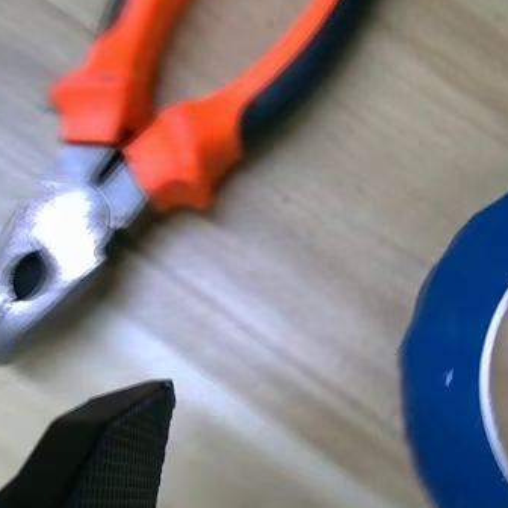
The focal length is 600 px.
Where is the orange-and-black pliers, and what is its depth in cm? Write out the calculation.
Location: (129, 161)
Edge pixels: (71, 74), (210, 197)
Apparent size = √((210 − 71)² + (197 − 74)²) = 186 px
Real size ≈ 4.4 cm
Depth = focal length × real size / apparent size = 600 × 4.4 / 186 = 14.2 cm
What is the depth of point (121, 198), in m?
0.140
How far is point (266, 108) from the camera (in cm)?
14.8
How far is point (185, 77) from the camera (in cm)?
15.3
